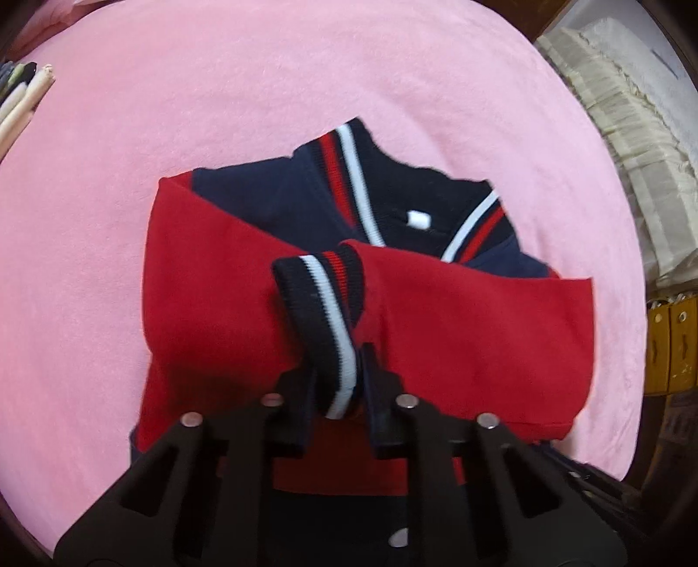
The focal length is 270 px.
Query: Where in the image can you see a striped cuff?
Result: (323, 305)
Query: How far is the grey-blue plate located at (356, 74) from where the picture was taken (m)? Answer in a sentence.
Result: There isn't a grey-blue plate in this view.
